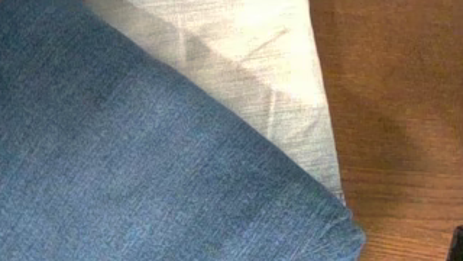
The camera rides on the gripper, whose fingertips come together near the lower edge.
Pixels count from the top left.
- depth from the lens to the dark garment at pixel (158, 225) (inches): 9
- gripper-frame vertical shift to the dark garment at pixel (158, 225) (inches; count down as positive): 3
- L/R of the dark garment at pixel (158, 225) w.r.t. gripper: left
